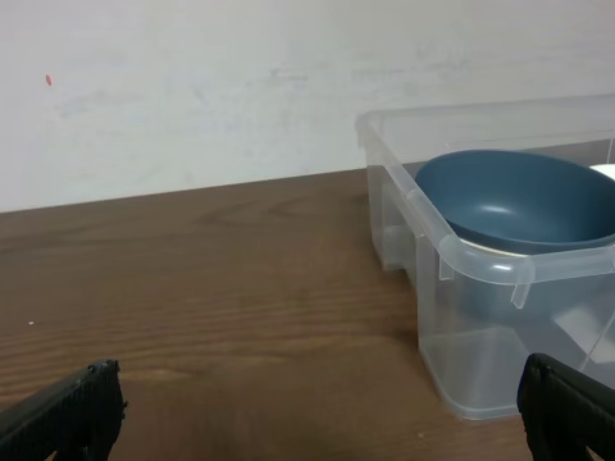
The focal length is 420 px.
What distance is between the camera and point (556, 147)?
454 mm

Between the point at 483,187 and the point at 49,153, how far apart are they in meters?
0.539

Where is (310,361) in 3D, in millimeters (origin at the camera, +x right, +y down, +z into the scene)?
(2, 101, 319)

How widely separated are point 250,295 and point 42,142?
0.373 meters

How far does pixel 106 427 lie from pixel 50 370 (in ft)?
0.959

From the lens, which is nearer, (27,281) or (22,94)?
(27,281)

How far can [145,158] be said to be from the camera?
57.5 centimetres

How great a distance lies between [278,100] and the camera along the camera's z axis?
569 mm

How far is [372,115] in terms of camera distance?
1.342 feet

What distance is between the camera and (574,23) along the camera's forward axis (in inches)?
22.99

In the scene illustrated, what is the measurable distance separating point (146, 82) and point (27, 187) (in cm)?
22.3

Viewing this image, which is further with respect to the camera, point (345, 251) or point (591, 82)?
point (591, 82)

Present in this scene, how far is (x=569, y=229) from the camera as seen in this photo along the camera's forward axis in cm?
36.2

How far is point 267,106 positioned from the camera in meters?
0.570

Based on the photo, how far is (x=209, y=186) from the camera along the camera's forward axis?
61.1 cm

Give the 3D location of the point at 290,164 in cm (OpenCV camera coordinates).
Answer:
(-2.5, -9.7, 61.6)

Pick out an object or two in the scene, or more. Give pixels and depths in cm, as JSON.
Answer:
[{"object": "container", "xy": [470, 256], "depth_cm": 19.0}, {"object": "pale wall", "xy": [155, 88], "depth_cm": 53.5}]

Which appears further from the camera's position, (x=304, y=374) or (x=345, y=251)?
(x=345, y=251)
